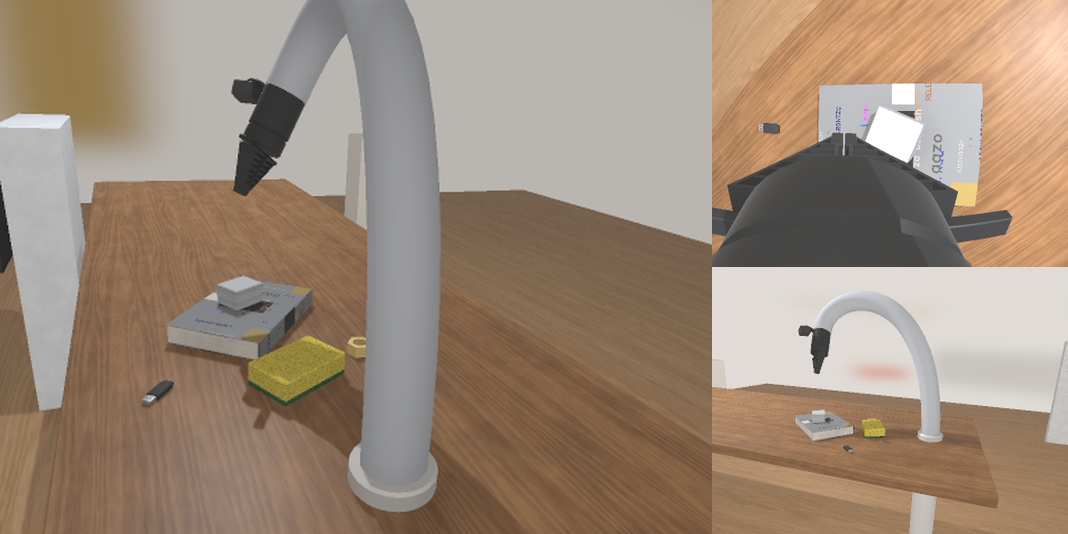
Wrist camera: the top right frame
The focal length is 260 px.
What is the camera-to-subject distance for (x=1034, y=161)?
0.306m

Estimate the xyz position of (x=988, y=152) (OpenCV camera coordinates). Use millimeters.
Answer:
(130, 27, 322)

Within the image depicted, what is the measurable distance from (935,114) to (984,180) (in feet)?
0.370

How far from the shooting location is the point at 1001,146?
317 mm

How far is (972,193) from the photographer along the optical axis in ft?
0.990

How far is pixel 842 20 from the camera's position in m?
0.361

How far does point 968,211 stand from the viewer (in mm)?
333

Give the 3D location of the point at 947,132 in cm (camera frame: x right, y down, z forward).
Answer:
(6.9, 0.0, 30.5)

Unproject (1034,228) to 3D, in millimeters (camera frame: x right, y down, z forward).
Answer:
(207, 134, 309)

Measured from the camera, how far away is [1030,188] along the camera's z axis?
1.013 ft

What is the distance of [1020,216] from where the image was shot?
31.4cm

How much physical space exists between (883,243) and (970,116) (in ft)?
0.920

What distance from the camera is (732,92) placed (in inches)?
54.43

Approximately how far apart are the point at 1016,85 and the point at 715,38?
1.866 m

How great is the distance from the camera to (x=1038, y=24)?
289 millimetres
